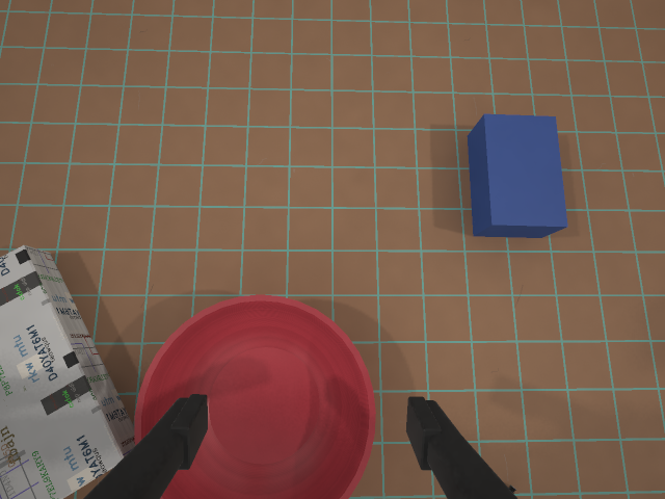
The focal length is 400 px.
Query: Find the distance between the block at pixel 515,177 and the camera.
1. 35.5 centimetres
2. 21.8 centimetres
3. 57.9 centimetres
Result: 2
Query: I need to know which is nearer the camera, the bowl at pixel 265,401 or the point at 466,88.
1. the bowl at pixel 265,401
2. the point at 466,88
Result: 1
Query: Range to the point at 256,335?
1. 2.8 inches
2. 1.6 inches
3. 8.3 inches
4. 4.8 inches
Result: 3
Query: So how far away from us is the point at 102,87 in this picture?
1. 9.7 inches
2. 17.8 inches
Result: 1
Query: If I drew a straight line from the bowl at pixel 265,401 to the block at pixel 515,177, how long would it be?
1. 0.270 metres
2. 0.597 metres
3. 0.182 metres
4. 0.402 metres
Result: 3
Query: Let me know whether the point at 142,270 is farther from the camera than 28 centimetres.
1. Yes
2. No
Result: 2
